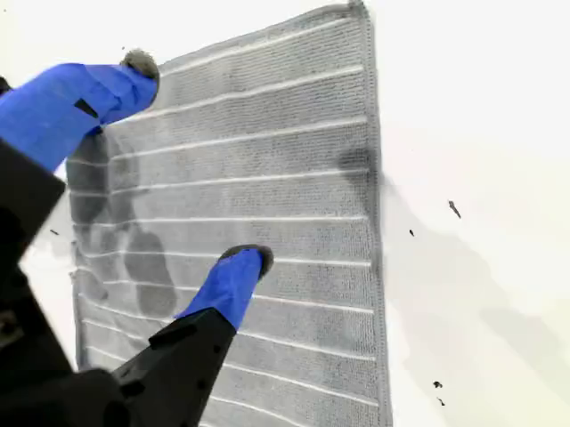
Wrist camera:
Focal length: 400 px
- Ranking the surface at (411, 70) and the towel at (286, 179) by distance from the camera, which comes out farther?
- My answer is the towel at (286, 179).
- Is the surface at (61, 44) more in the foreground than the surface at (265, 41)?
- Nope
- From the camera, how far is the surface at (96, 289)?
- Somewhere near 14.3 in.
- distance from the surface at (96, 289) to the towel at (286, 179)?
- That's roughly 9.3 in.
